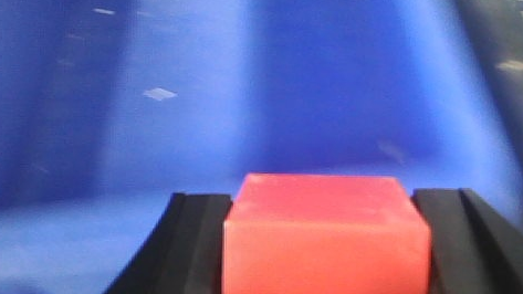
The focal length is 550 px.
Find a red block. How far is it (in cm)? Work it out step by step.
Position in the image: (322, 281)
Edges: (222, 269), (430, 269)
Apparent size = 430 - 222 = 208 px
True size ≈ 3.4 cm
Depth = focal length · true size / apparent size = 550 · 3.4 / 208 = 9.0 cm
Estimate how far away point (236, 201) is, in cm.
10.1
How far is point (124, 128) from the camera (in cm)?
47.5
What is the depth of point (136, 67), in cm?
52.6
